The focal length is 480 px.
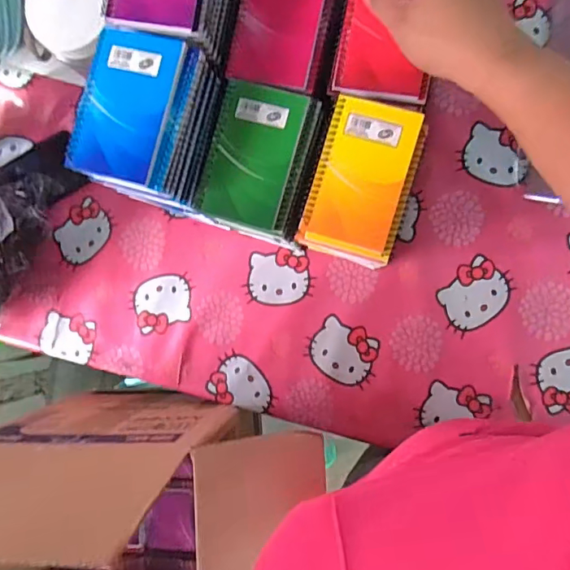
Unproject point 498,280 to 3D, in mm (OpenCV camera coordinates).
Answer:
(255, -6, 566)

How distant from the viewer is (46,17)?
502 millimetres

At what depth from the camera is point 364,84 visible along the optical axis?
0.449 metres

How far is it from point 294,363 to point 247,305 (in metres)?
0.095

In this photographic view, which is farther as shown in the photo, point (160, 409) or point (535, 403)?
point (160, 409)

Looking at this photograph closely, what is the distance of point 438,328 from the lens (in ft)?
1.899

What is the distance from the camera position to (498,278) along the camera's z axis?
1.855ft

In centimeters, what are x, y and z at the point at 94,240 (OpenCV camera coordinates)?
(-25.3, -6.0, 65.2)

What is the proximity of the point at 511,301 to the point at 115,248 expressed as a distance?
0.506m

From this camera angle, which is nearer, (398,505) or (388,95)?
(398,505)

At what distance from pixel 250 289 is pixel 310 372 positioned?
5.12 inches

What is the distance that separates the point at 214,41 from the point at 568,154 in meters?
0.335

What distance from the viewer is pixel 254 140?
459 millimetres

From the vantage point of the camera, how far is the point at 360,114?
1.442 feet

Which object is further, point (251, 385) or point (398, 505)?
point (251, 385)

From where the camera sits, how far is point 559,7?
544 mm

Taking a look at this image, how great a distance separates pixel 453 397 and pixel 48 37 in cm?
60.3

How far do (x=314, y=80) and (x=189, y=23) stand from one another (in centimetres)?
12.4

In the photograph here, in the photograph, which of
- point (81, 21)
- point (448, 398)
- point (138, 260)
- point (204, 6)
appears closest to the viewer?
point (204, 6)

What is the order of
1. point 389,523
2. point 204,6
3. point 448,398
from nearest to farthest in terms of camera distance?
point 389,523 → point 204,6 → point 448,398

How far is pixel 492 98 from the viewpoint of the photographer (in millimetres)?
299

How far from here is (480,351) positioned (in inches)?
22.48

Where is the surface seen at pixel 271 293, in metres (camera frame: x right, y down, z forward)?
(-0.017, 0.011, 0.612)
